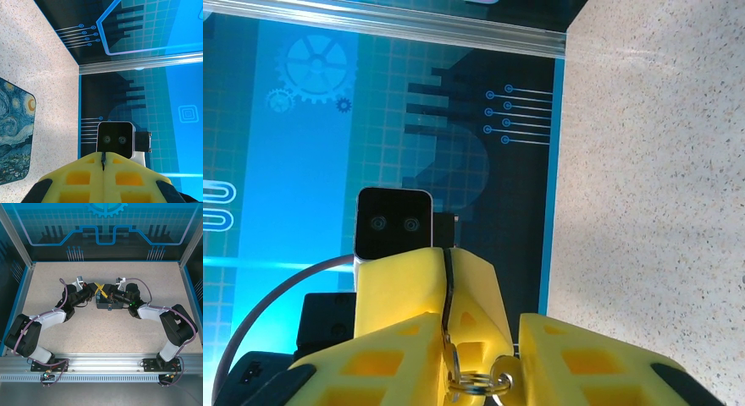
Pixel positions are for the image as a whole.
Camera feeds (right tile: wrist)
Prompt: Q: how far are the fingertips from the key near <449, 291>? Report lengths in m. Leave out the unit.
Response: 0.015

